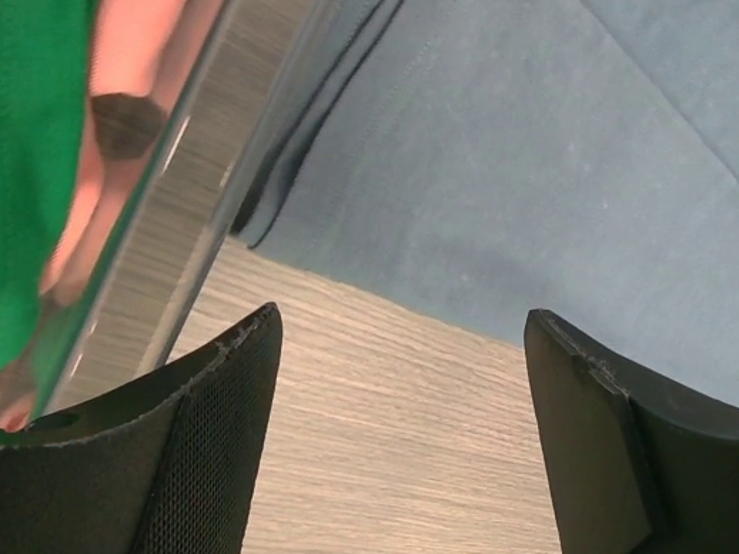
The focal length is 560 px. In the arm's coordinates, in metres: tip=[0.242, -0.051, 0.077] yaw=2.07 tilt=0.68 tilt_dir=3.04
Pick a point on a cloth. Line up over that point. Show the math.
Cloth: at (29, 6)
Where the gripper would land: (332, 244)
Gap right in the picture ≈ -0.075 m
Gap up in the picture ≈ 0.075 m
Picture right, in the arm's axes = (cos(yaw), sin(yaw)) = (cos(2.07), sin(2.07)) = (-0.479, 0.878)
Picture up, in the arm's axes = (-sin(yaw), cos(yaw)) = (-0.878, -0.479)
Move = gap right * picture right + gap up * picture up = -0.075 * (-0.479, 0.878) + 0.075 * (-0.878, -0.479) = (-0.030, -0.102) m
Target = tip + move = (0.242, -0.051) + (-0.030, -0.102) = (0.212, -0.153) m
Distance to move = sqrt((-0.030)^2 + (-0.102)^2) = 0.106 m
Lined up before moving (within 0.02 m)? 0.106 >= 0.02, so no
